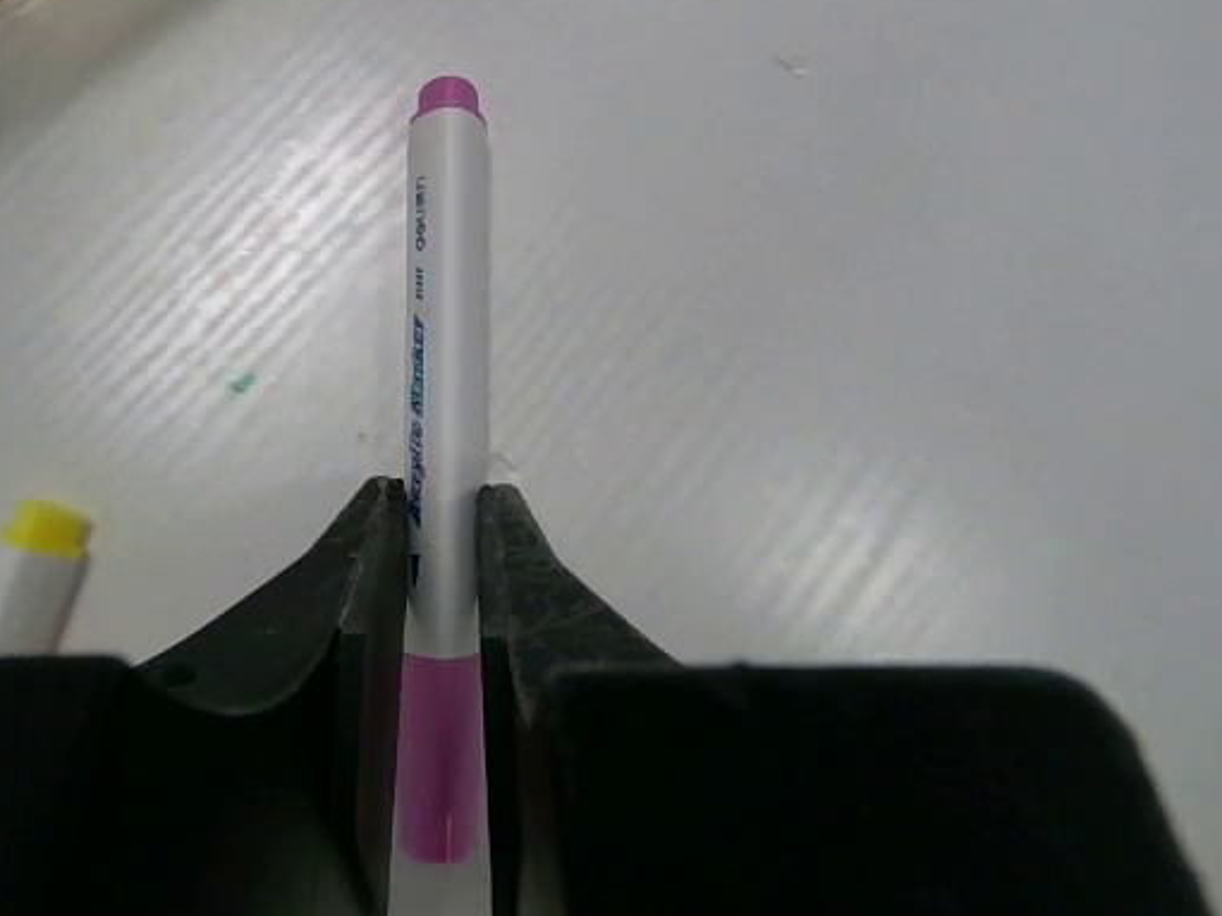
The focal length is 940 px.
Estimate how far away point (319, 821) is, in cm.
7.0
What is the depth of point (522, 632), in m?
0.086
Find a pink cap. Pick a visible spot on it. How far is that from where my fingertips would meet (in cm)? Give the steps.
Where the fingertips would meet: at (443, 500), depth: about 14.9 cm
Pink cap: at (438, 804), depth: about 13.5 cm
Forward = object depth - fingertip depth = 13.5 - 14.9 = -1.4 cm
Right of the fingertips: about 0.0 cm
Down from the fingertips: about 4.3 cm
Distance = sqrt(forward^2 + right^2 + down^2) = sqrt((-1.4)^2 + 0.0^2 + 4.3^2) = 4.5 cm
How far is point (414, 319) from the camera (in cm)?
14.9
